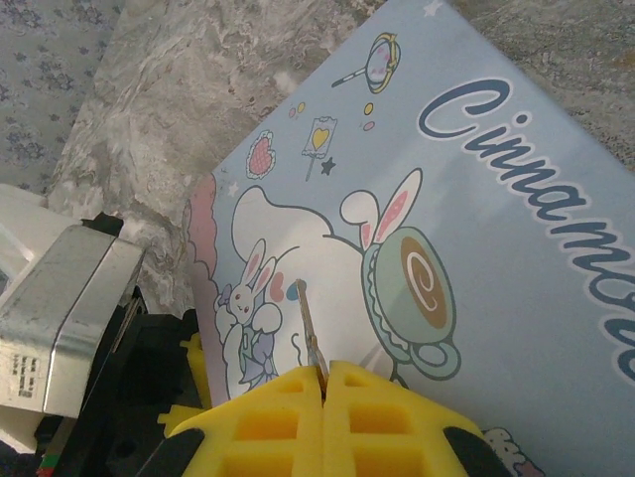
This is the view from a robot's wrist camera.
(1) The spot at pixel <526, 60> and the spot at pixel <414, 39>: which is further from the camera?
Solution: The spot at pixel <526, 60> lies farther out.
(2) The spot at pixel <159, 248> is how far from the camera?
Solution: The depth is 318 mm.
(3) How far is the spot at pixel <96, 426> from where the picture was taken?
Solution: About 130 mm from the camera.
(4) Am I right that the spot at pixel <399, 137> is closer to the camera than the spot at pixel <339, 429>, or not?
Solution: No.
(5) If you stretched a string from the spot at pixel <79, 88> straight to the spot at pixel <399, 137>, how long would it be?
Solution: 676 mm
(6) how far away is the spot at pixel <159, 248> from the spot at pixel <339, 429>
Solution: 288 mm
